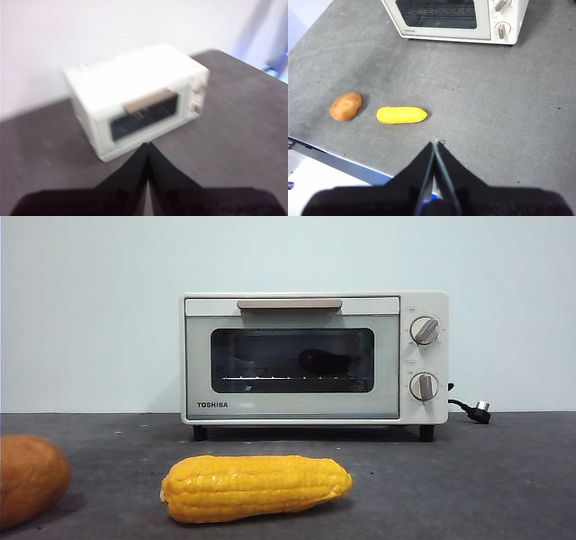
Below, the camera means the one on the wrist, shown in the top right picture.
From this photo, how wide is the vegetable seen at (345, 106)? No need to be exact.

7 centimetres

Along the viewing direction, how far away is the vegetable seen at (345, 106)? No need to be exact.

55 centimetres

